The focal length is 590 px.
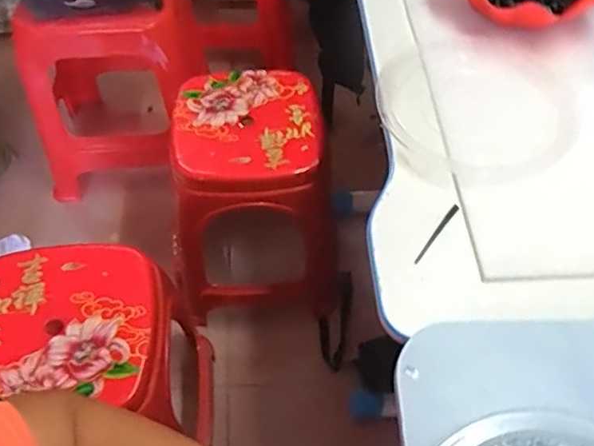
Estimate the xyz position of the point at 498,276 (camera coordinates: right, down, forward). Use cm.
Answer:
(20.4, 5.4, 60.7)

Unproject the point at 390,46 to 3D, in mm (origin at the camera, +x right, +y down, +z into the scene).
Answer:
(126, -239, 804)

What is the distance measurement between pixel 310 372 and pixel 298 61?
0.893 m

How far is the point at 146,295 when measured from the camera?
0.857 metres

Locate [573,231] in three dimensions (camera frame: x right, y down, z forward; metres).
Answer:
(0.291, 0.009, 0.631)

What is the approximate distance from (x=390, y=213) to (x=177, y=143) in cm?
47.9

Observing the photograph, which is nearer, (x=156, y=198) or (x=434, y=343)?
(x=434, y=343)

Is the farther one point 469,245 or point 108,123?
point 108,123

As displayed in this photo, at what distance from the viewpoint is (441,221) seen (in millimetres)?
649

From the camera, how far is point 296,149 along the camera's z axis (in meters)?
1.001

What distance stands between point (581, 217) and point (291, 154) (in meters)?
0.485

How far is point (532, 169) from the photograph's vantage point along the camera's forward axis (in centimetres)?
67.6

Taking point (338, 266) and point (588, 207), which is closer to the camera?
point (588, 207)

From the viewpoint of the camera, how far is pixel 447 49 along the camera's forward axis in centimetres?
79.7

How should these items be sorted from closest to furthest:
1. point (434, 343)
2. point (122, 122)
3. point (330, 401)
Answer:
point (434, 343)
point (330, 401)
point (122, 122)

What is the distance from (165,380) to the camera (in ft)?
2.687

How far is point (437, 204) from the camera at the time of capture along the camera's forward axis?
66.1 cm

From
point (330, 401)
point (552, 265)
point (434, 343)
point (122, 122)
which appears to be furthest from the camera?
point (122, 122)

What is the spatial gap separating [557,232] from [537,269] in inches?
2.15

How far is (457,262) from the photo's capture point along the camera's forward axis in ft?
2.039

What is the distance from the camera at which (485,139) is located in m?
0.705

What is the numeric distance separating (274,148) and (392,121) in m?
0.318

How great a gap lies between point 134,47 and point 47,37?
0.561 ft
